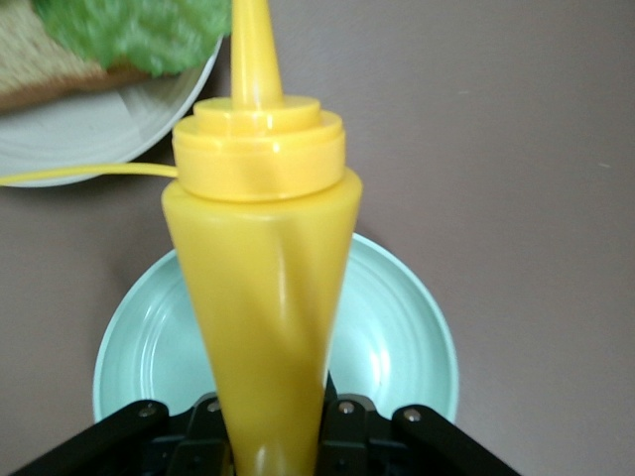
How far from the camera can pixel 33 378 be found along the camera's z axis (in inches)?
8.76

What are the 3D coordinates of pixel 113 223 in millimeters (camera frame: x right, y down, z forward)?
(-117, -9, 216)

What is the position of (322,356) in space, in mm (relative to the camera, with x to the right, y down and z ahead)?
(1, 28, 92)

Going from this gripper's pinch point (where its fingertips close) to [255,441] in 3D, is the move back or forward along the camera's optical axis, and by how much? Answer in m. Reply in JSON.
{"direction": "back", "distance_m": 0.069}

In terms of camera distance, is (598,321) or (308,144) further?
(598,321)

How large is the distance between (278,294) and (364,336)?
169 millimetres

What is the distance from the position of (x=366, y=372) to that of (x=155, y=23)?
8.50 inches

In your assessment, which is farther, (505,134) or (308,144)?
(505,134)

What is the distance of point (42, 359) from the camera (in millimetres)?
222

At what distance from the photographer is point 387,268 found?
8.54 inches

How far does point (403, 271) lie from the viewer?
211 mm

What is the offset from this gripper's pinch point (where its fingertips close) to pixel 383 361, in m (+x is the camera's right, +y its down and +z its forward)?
(0.050, 0.015, 0.070)

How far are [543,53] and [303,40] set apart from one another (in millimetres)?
143

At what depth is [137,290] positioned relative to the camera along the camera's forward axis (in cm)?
19.8

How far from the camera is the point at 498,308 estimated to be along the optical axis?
24.4cm

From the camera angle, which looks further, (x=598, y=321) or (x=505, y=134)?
(x=598, y=321)

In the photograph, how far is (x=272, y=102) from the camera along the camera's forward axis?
0.072 m

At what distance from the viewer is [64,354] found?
0.730ft

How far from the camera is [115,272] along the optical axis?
220mm

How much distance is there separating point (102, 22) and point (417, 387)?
0.824 feet

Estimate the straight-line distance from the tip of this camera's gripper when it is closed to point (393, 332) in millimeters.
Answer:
87

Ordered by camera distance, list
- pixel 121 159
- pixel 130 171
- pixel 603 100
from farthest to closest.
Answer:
pixel 603 100, pixel 130 171, pixel 121 159

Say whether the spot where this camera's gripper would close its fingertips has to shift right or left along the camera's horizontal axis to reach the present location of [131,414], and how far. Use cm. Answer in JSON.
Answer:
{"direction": "left", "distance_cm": 4.3}

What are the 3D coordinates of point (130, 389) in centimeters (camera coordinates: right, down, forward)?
(-10.6, 8.4, 21.4)

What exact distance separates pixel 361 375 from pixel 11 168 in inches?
8.81

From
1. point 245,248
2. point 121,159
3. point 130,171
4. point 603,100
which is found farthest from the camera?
point 603,100

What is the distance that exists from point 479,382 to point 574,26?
227 mm
